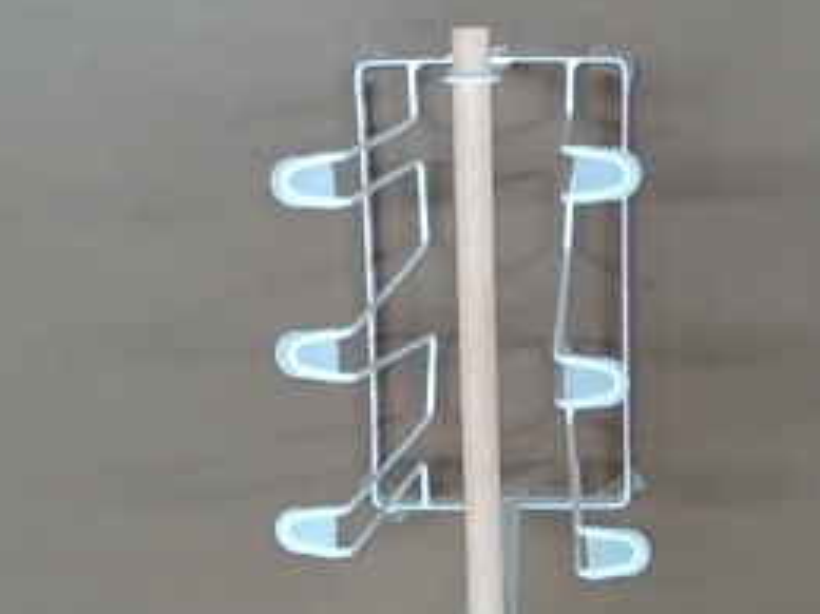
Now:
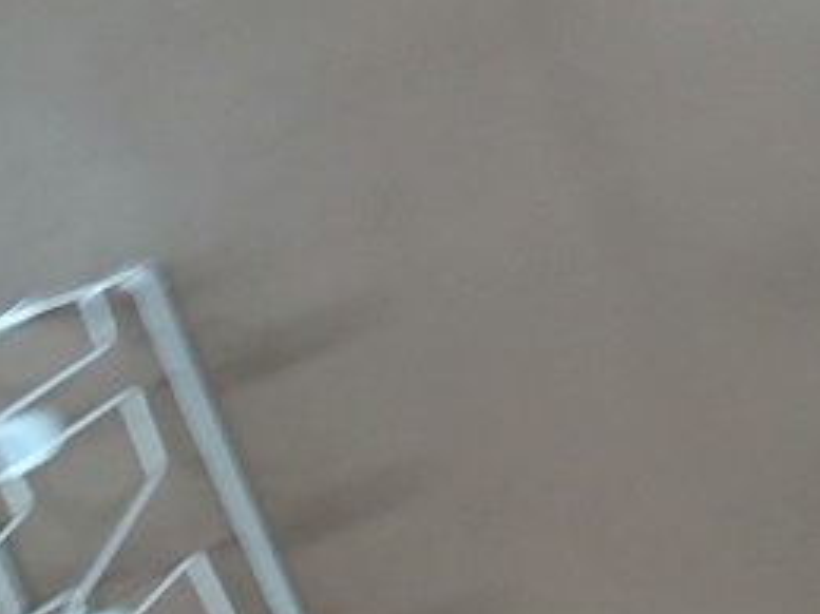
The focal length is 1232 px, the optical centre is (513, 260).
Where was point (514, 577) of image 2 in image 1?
out of view
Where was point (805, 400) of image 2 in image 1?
out of view
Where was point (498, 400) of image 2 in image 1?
out of view
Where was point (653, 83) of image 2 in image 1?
out of view
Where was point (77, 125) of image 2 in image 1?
out of view
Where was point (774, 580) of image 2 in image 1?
out of view
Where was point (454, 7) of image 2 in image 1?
out of view
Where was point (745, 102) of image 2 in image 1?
out of view
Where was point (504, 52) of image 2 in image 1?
out of view
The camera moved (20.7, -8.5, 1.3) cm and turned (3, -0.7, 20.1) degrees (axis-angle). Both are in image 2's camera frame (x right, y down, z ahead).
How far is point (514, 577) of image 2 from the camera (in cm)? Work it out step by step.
Match in image 1: out of view, so can't triangulate
Depth ~ 61.8 cm
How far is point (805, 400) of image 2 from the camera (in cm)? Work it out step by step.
Match in image 1: out of view, so can't triangulate
Depth ~ 60.8 cm
